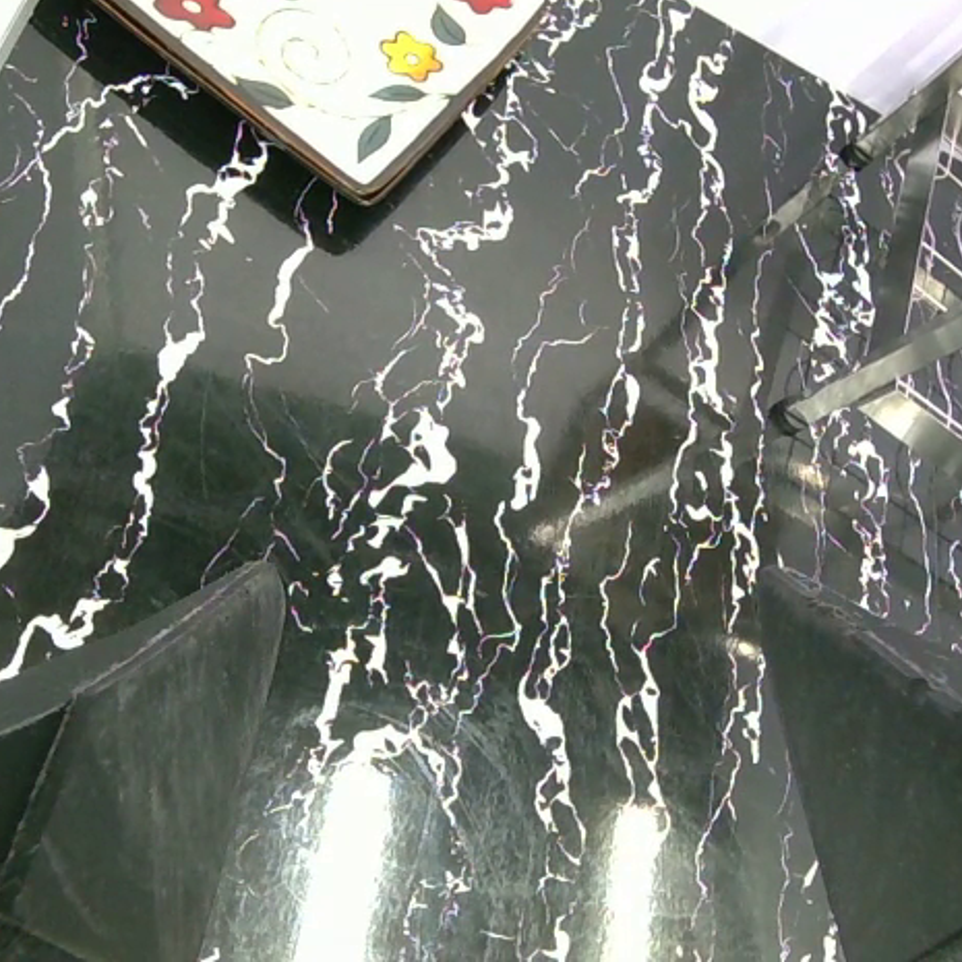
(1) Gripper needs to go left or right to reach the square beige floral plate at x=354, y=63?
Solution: Left.
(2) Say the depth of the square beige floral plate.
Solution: 0.426 m.
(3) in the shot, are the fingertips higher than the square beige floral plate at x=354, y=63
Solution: No.
